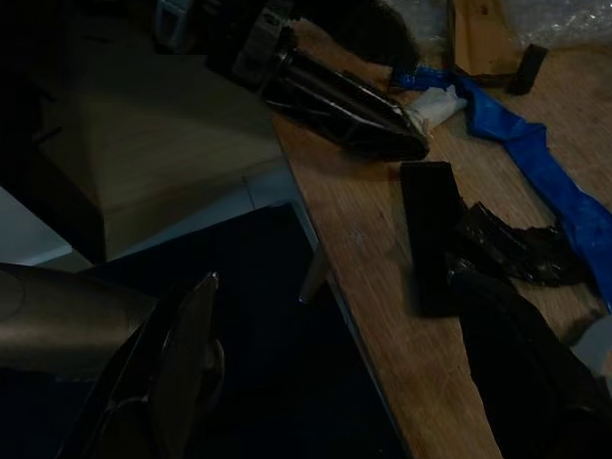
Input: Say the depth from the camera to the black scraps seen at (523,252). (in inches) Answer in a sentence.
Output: The distance between the lens and the black scraps seen at (523,252) is 8.0 in.
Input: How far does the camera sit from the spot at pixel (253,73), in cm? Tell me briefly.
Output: The depth of the spot at pixel (253,73) is 17.7 cm.
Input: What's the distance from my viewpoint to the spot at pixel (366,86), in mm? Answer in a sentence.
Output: From where the picture was taken, the spot at pixel (366,86) is about 197 mm away.
